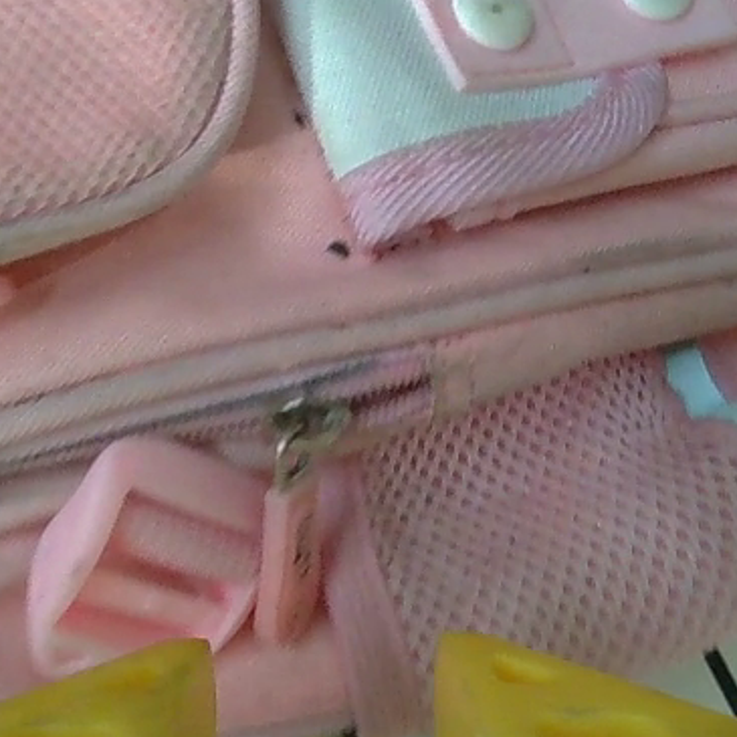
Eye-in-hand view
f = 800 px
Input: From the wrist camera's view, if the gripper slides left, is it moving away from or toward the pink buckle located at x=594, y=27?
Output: Away from.
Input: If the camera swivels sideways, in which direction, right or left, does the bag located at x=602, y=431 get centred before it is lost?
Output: Right.
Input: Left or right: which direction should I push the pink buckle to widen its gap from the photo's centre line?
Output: Right.
